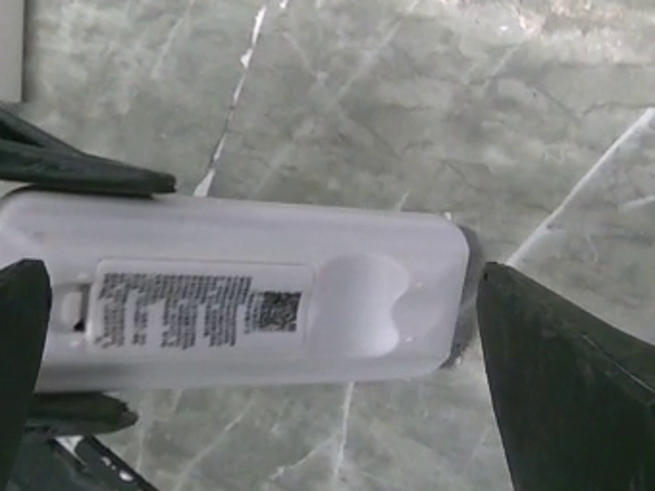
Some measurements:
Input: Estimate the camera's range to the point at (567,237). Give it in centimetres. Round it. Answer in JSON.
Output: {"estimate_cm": 22}
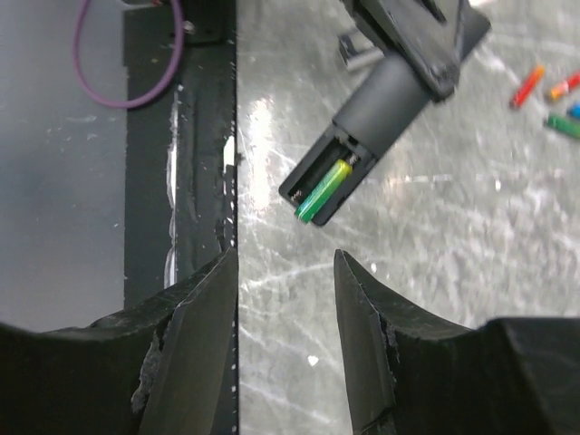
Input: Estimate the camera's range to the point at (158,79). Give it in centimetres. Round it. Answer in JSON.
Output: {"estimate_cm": 38}
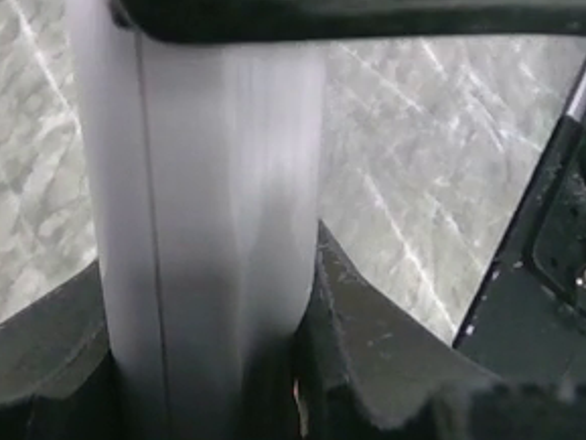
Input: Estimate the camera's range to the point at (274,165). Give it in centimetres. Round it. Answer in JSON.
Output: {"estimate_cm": 7}
